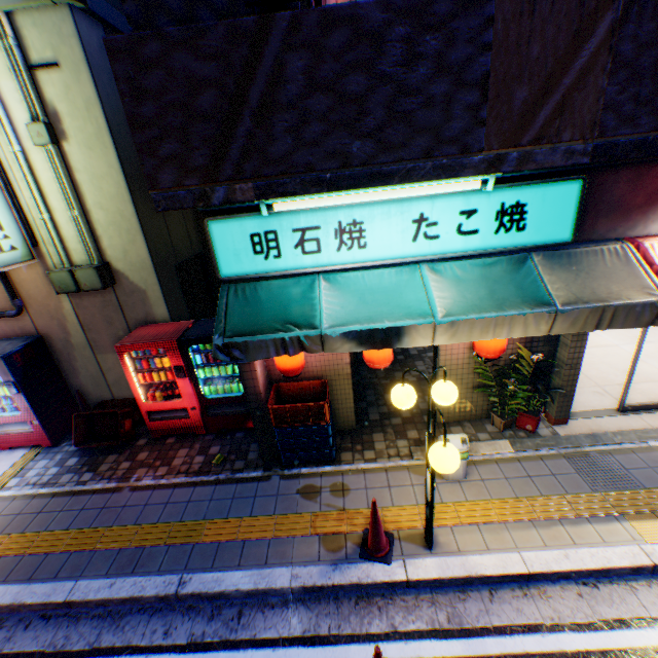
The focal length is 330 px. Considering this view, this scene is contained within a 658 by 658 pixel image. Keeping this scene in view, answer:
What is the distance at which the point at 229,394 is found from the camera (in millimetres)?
6234

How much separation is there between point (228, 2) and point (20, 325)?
721 cm

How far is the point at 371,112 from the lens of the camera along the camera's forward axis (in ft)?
8.57

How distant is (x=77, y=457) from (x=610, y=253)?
920 centimetres

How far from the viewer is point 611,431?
17.8 feet

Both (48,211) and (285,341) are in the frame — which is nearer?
(285,341)

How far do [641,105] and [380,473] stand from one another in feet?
16.7

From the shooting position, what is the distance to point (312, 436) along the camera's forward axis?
17.4 ft

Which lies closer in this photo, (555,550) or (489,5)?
(489,5)

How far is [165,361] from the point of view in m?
5.98

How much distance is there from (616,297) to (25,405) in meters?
9.49

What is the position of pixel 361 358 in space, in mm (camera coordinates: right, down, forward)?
(848, 767, 8617)

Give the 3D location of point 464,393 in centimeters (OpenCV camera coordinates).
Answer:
(240, 114, 585)

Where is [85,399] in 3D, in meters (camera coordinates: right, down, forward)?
(-5.20, 1.51, 7.04)

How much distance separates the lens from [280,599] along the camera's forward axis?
392cm

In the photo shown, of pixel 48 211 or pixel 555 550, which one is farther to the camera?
pixel 48 211

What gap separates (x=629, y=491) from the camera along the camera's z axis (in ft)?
14.7

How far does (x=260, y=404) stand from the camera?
5.21 metres

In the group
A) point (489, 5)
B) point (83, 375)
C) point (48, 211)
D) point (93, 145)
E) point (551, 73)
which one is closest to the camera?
point (489, 5)

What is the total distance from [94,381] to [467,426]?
7.69 m

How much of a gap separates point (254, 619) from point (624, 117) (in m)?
6.07

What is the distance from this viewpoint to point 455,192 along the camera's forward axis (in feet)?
12.4

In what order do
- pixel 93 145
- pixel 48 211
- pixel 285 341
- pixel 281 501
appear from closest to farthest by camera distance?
pixel 285 341
pixel 281 501
pixel 93 145
pixel 48 211
